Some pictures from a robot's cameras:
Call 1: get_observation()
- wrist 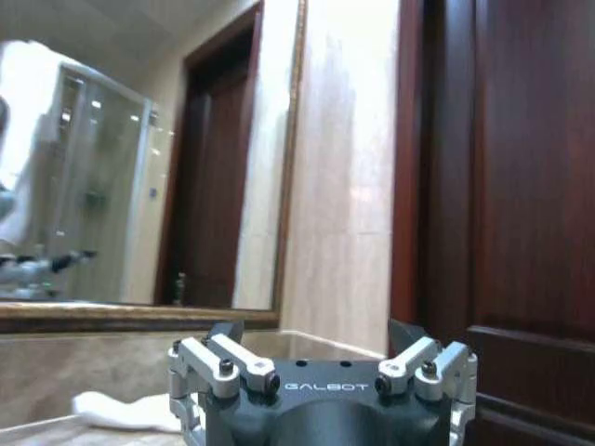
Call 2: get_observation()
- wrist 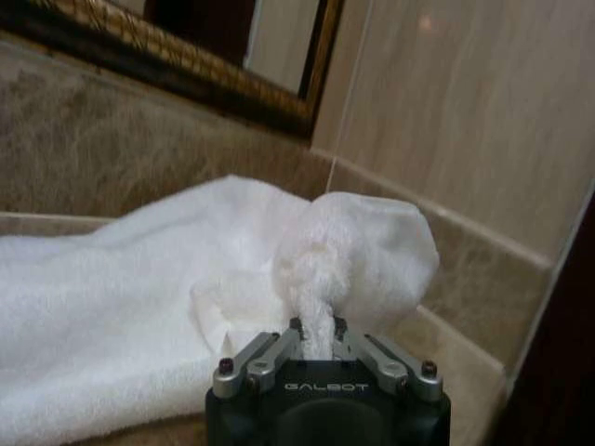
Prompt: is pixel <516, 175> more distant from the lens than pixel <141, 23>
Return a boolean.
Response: True

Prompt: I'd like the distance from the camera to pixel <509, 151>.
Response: 389mm

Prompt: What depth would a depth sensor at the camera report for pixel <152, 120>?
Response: 325mm

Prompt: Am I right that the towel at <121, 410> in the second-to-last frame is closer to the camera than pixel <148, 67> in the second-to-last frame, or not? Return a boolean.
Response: True

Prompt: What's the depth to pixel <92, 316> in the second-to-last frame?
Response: 616mm

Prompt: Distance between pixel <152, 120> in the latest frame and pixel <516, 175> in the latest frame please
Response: 441mm

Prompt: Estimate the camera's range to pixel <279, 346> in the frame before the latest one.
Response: 1022mm

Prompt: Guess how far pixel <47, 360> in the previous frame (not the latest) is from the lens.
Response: 563mm

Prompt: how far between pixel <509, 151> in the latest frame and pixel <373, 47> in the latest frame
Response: 254mm

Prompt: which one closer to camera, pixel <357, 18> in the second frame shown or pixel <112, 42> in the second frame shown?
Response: Pixel <112, 42> in the second frame shown

